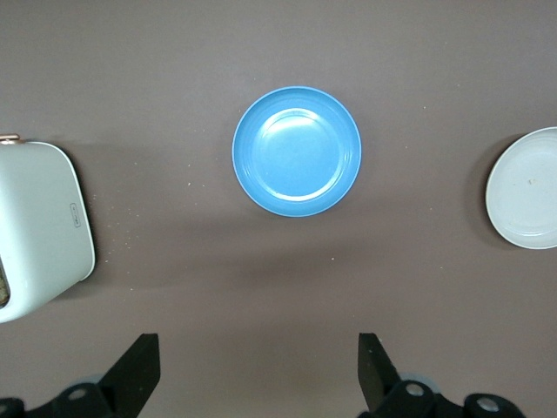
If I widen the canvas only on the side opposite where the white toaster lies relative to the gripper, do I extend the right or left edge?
right
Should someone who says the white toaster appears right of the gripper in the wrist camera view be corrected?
yes
